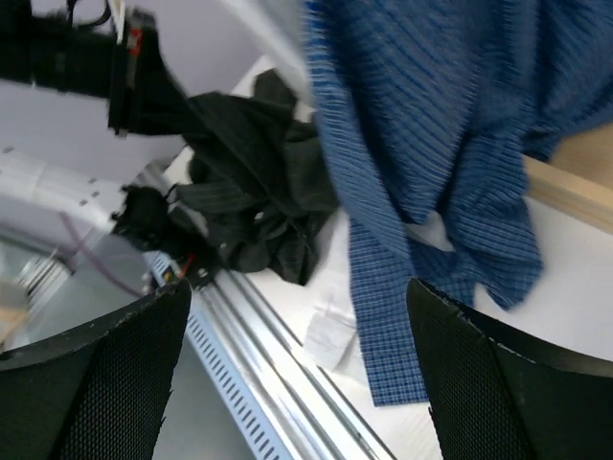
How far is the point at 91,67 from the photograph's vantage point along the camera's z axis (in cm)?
30.9

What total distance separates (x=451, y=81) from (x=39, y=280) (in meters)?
1.005

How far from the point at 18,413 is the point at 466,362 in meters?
0.096

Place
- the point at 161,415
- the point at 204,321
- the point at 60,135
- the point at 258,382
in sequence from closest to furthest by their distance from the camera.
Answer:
the point at 161,415 < the point at 258,382 < the point at 204,321 < the point at 60,135

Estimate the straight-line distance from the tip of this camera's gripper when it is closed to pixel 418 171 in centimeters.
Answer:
16.3

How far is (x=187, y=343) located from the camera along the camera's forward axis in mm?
573

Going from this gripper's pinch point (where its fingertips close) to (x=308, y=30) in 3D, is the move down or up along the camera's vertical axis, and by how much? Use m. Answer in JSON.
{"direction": "up", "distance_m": 0.119}

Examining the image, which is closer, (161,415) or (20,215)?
(161,415)

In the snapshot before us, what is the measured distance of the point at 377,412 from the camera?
0.399m

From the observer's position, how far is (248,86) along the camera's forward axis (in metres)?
0.768

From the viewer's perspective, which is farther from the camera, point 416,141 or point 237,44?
point 237,44

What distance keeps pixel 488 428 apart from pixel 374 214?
0.786 ft

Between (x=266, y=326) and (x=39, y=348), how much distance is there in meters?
0.444

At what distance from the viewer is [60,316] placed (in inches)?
30.86

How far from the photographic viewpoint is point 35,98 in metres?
0.669

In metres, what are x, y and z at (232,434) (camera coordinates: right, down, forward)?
(-0.094, 0.256, 0.473)

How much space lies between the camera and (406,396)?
0.385m

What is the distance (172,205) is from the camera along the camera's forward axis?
0.681m

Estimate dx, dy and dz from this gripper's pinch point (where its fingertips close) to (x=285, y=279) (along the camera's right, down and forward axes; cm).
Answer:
(-2.5, 4.4, 37.3)

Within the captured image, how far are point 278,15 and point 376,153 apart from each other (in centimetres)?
15.7

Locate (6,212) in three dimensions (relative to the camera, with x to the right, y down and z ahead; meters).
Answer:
(-0.598, -0.042, 0.739)

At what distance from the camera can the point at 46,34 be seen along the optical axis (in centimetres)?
29.3

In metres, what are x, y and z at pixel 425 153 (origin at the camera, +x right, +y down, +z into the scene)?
(0.083, -0.055, 0.262)

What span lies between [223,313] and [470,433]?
500mm

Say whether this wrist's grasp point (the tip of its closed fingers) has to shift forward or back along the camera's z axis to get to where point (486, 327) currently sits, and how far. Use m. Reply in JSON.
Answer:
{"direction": "back", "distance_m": 0.052}

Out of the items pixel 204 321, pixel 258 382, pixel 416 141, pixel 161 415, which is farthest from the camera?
pixel 204 321

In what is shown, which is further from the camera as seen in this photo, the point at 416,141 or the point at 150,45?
the point at 150,45
